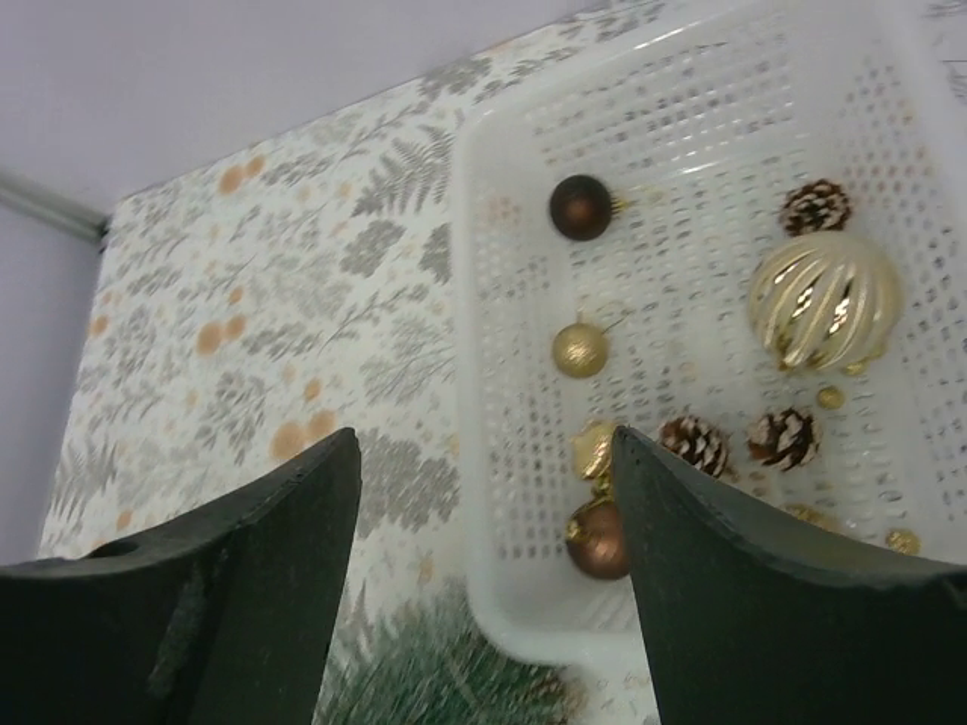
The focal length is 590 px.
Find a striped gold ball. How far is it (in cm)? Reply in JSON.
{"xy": [824, 299], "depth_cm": 30.0}
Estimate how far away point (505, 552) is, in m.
0.33
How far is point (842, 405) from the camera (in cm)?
34.3
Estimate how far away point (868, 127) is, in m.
0.33
